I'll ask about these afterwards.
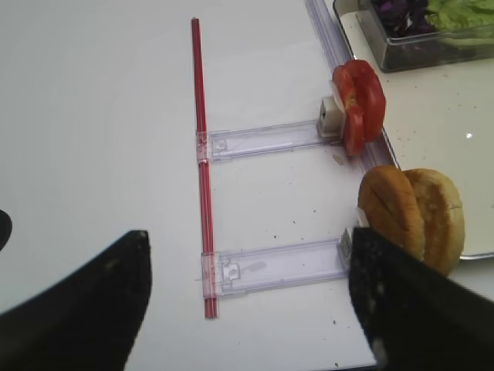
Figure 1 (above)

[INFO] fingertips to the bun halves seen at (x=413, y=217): 17.0 cm
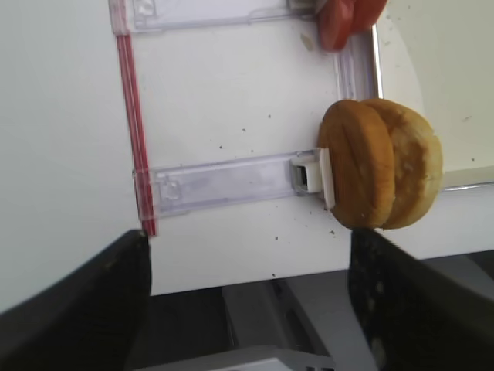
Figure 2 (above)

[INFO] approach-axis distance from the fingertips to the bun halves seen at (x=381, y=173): 9.4 cm
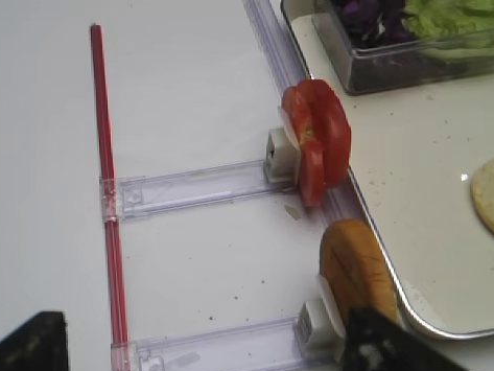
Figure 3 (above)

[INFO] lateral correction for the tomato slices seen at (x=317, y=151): 8.0 cm to the right
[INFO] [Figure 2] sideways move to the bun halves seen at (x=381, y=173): 7.5 cm to the right
